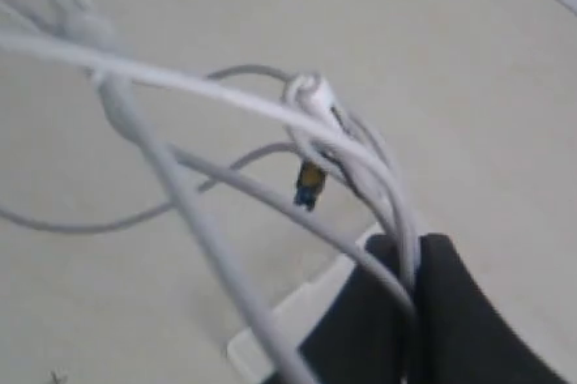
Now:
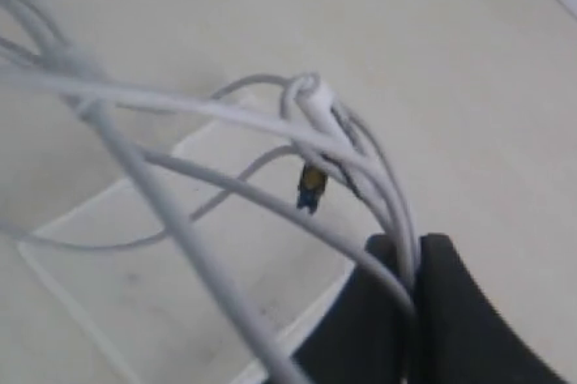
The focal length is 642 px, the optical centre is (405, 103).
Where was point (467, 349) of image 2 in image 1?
on the gripper
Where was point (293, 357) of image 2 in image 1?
on the gripper
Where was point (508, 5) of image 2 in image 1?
out of view
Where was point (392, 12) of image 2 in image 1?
[513, 111]
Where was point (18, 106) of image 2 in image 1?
[211, 218]
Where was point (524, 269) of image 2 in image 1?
out of view
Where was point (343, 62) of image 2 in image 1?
[474, 161]
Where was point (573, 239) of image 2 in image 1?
out of view
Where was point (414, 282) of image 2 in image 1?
on the gripper
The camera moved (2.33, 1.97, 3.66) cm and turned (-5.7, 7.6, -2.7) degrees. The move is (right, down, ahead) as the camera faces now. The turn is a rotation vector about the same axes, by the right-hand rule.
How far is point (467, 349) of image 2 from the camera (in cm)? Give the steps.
Same point in image 1: it moves with the camera, so can't triangulate
Depth: about 7.9 cm
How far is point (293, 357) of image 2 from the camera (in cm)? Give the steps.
Same point in image 1: it moves with the camera, so can't triangulate
Depth: about 7.7 cm
